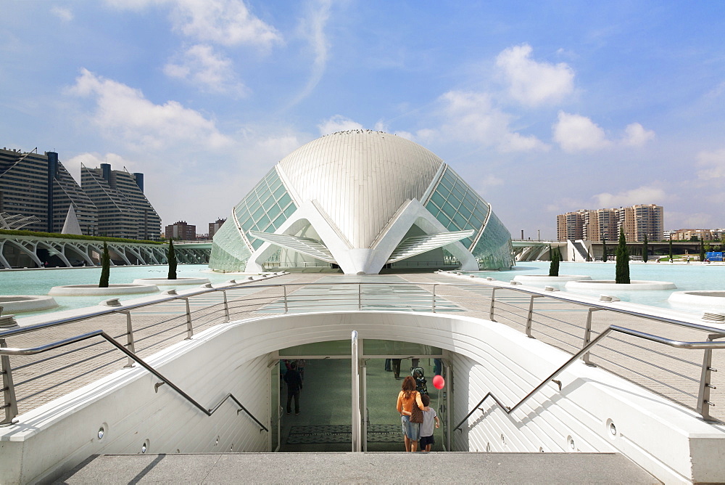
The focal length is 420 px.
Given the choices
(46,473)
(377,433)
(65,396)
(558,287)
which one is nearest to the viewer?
(46,473)

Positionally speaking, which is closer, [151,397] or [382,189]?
[151,397]

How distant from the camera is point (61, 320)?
11.3ft

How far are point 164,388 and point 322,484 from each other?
246cm

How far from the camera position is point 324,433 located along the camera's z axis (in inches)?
397

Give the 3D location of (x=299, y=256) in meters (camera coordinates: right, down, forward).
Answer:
(-5.34, 1.19, 35.53)

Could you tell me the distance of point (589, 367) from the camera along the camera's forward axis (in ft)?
14.1

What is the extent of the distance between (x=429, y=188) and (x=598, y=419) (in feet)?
94.6

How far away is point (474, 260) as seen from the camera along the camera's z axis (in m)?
29.4

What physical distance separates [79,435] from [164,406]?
1.27m

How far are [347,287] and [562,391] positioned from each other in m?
10.9

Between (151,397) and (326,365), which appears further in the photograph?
(326,365)

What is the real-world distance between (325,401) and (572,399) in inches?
320

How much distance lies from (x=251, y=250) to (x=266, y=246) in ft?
4.01

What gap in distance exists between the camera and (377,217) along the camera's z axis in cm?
2838

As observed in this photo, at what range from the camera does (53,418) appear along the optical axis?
3109mm

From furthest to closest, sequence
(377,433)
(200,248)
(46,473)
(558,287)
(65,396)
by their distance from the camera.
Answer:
(200,248)
(558,287)
(377,433)
(65,396)
(46,473)

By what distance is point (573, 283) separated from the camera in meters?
16.5

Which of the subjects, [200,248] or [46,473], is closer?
[46,473]

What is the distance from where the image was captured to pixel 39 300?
1094 centimetres

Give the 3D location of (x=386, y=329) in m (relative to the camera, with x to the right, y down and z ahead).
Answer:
(0.50, 1.81, 8.77)

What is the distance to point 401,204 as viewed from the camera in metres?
29.6

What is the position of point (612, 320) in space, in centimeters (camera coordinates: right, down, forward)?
(467, 146, 790)
